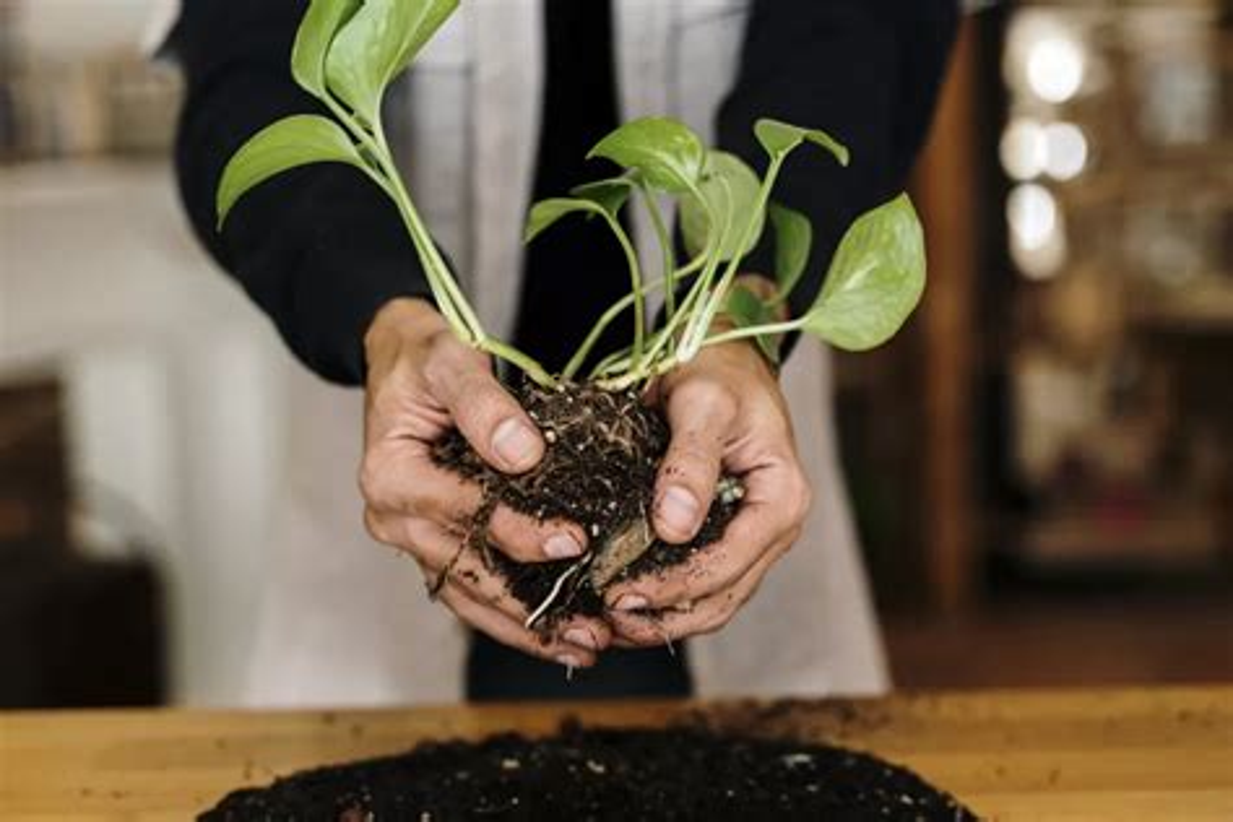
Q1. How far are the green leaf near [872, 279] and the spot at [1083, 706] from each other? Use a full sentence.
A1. Measured in 3D, the distance from the green leaf near [872, 279] to the spot at [1083, 706] is 270 millimeters.

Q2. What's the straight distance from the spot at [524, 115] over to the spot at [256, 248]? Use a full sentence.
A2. The spot at [524, 115] and the spot at [256, 248] sit about 212 millimeters from each other.

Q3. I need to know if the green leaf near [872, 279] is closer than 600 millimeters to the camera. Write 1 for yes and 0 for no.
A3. 0

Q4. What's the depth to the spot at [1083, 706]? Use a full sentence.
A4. The distance from the camera to the spot at [1083, 706] is 1204 millimeters.

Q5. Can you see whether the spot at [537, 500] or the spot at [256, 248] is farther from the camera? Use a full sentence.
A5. Of the spot at [537, 500] and the spot at [256, 248], the one with the larger depth is the spot at [256, 248].

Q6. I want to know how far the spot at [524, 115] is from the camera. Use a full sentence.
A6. The image puts the spot at [524, 115] at a depth of 1338 millimeters.

